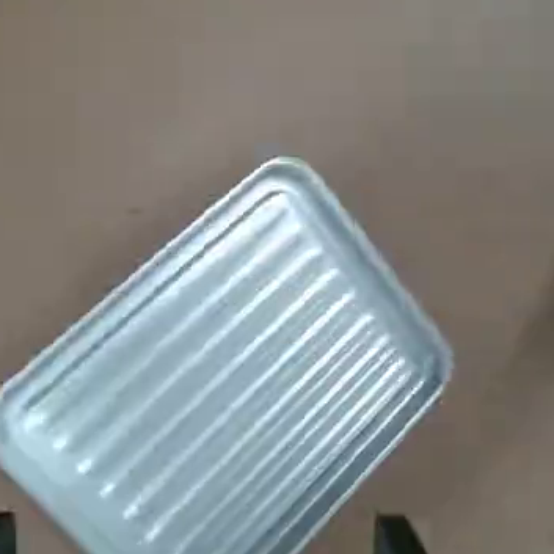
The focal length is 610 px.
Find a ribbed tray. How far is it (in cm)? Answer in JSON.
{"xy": [217, 393], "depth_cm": 38.5}
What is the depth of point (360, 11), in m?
0.425
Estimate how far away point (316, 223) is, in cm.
40.7
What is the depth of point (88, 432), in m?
0.355
